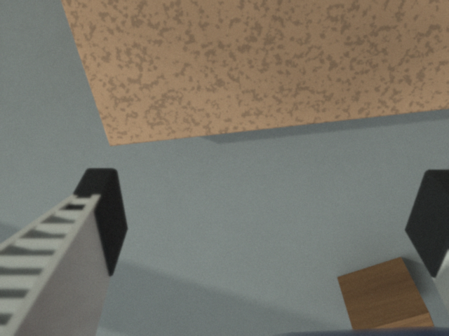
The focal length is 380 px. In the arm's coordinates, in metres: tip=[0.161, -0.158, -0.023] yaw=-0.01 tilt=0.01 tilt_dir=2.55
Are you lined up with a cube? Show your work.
Cube: at (384, 297)
Spot straight below the gripper: (253, 88)
Offset right in the image: about 0.086 m
Offset up in the image: about -0.139 m
Image right, in the arm's axes = (cos(yaw), sin(yaw)) = (cos(-0.01), sin(-0.01)) = (1.000, -0.010)
Image up, in the arm's axes = (-sin(yaw), cos(yaw)) = (0.010, 1.000)
Move = offset right * image right + offset up * image up = 0.086 * (1.000, -0.010) + (-0.139) * (0.010, 1.000) = (0.085, -0.140) m
New position = tip + move = (0.161, -0.158) + (0.085, -0.140) = (0.246, -0.298) m
Length of the move = sqrt(0.085^2 + (-0.140)^2) = 0.164 m
Lined up (within 0.02 m)? 0.164 >= 0.02, so no
